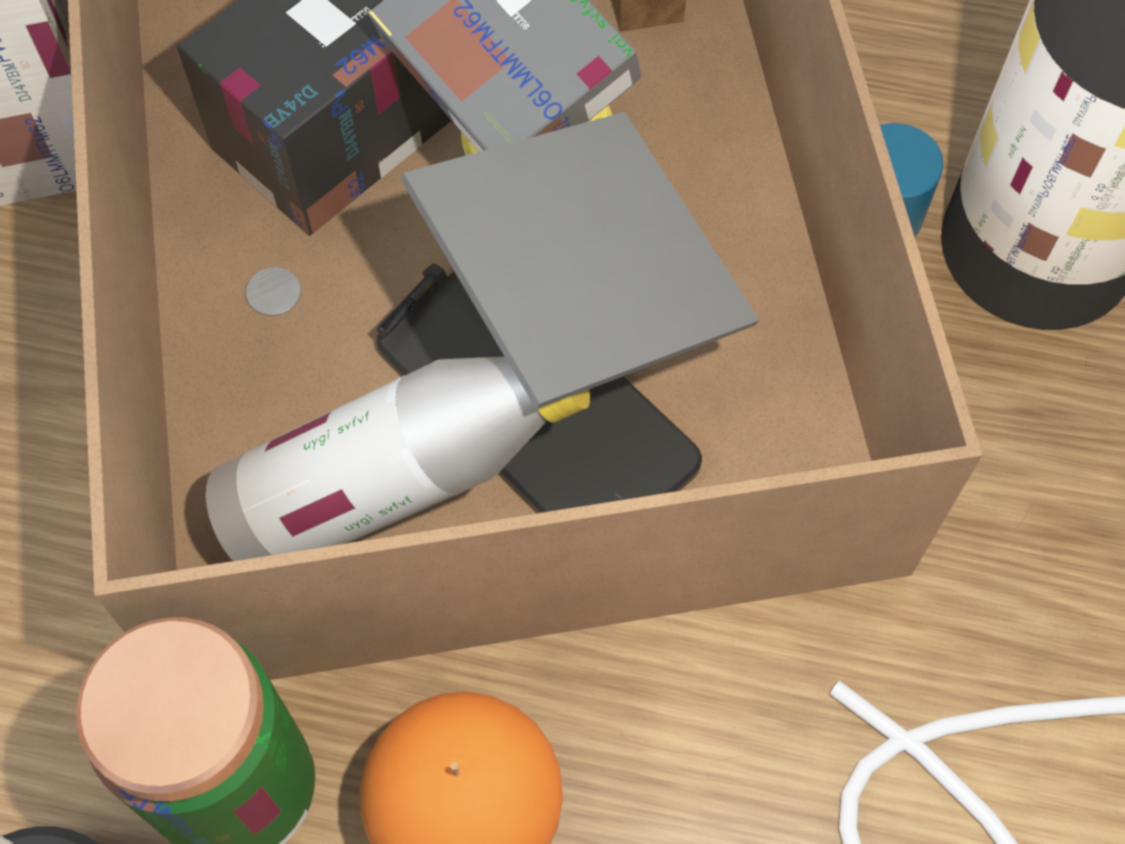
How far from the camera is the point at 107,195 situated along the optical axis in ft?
2.020

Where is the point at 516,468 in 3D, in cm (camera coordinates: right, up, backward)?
(-1.9, -1.9, -65.2)

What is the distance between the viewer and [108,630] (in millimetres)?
633

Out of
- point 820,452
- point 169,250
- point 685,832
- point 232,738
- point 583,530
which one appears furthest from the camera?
point 169,250

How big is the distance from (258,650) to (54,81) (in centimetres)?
25.6

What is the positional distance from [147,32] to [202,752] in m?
0.406

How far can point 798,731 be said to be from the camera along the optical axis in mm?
615

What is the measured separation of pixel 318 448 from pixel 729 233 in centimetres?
22.7

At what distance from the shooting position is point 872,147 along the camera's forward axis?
59.2cm

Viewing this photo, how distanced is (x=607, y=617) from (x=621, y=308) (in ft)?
0.419

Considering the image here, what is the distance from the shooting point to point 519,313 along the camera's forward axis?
1.853 feet

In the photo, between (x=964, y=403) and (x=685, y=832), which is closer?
(x=964, y=403)

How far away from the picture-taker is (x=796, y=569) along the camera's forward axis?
611mm

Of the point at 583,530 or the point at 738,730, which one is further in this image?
the point at 738,730

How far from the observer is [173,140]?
2.402ft

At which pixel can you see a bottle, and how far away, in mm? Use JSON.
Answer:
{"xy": [377, 459], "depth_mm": 579}

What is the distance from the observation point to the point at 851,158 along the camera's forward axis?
622mm

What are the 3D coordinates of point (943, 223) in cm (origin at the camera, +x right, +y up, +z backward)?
(17.2, 9.0, -71.1)

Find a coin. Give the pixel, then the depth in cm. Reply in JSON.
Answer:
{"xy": [273, 292], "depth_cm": 69.5}
